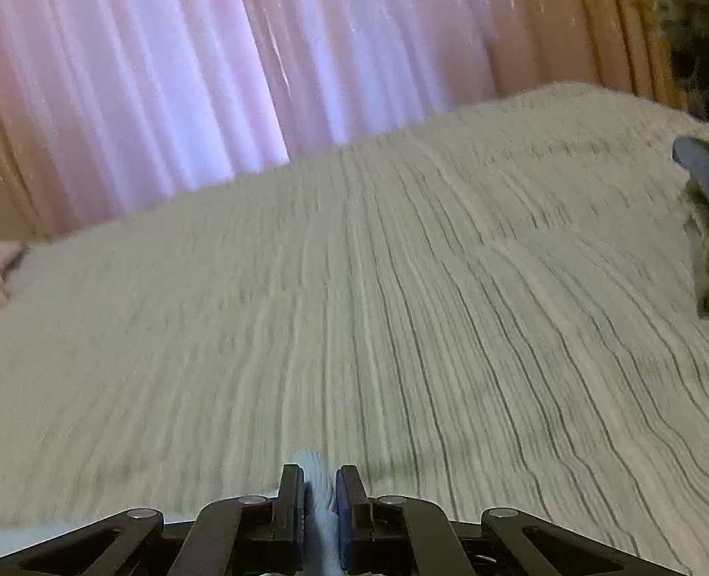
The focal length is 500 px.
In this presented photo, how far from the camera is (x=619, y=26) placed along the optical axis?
1125mm

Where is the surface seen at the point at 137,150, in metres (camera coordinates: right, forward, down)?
(-0.703, 1.518, -0.475)

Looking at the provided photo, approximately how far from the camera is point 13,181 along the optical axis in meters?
1.520

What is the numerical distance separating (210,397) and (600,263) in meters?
0.299

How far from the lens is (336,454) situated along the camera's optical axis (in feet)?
0.780

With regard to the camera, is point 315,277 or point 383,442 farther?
point 315,277

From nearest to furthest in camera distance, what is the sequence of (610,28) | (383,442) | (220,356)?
(383,442) < (220,356) < (610,28)

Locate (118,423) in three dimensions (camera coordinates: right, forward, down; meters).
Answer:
(-0.164, 0.313, 0.091)

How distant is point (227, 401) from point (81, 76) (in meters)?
1.597

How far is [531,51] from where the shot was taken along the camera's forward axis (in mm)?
1237

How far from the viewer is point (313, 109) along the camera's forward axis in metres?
1.373

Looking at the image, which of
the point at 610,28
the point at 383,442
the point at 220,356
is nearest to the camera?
the point at 383,442

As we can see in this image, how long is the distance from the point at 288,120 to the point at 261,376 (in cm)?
120.3

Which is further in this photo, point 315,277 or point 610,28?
point 610,28

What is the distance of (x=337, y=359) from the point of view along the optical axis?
0.320m

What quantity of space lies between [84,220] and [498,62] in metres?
1.436

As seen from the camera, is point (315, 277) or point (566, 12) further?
point (566, 12)

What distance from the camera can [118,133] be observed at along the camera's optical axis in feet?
4.896

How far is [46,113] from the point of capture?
1.447 m

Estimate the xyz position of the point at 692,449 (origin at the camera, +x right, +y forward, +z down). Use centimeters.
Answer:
(15.8, 18.5, 6.7)

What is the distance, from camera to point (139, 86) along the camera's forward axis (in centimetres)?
142.8

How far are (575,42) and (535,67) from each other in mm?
147

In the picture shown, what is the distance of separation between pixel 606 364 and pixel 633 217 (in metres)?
0.210
